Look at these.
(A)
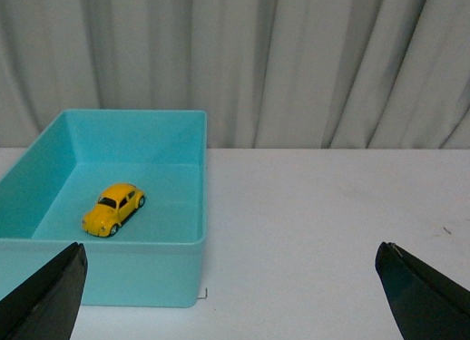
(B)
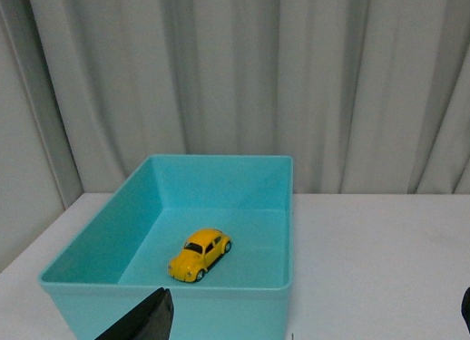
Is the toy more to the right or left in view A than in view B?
left
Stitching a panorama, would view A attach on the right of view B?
yes
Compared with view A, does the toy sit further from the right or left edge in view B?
left
